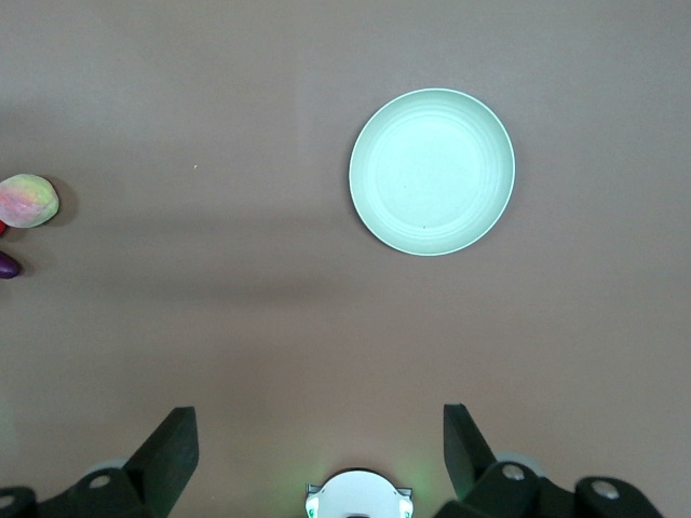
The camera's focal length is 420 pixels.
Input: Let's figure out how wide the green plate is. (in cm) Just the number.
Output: 22.7
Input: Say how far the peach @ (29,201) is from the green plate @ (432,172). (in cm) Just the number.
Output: 56.9
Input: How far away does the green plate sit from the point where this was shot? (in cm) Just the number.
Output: 58.6
